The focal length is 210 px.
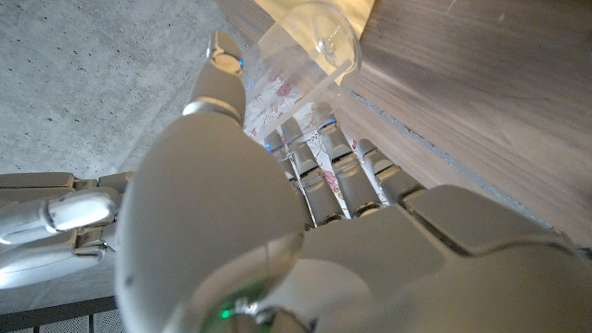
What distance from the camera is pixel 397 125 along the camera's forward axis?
264 millimetres

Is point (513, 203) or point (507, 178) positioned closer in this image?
point (507, 178)

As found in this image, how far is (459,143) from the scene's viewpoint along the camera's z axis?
0.19 meters

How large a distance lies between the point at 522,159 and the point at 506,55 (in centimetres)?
7.8

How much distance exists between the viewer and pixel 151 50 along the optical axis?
658 millimetres

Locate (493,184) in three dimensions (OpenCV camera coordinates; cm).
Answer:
(17.9, 1.5, 19.2)

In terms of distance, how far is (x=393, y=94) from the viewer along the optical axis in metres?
0.21

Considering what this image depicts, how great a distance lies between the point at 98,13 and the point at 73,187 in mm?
617

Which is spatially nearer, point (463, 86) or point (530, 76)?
point (530, 76)

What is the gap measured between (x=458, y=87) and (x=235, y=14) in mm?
585

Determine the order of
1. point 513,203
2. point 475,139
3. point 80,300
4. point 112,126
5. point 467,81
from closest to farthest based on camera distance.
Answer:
point 467,81 < point 475,139 < point 513,203 < point 112,126 < point 80,300

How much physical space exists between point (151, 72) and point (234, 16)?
34.5cm

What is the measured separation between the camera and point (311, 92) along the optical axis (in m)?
0.14

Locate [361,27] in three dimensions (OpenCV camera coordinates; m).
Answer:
(0.050, -0.096, 0.160)

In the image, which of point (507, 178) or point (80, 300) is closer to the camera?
point (507, 178)

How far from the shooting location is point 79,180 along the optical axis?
0.20 metres

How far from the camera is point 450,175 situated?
0.25 m

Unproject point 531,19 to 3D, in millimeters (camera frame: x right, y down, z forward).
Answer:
(92, -53, 85)

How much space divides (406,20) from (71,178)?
0.30 m

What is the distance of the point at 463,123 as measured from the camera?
16.2 centimetres

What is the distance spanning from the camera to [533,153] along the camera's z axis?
0.13 metres

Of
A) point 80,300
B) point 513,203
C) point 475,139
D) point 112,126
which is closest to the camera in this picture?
point 475,139

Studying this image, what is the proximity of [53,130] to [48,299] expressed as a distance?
0.93m
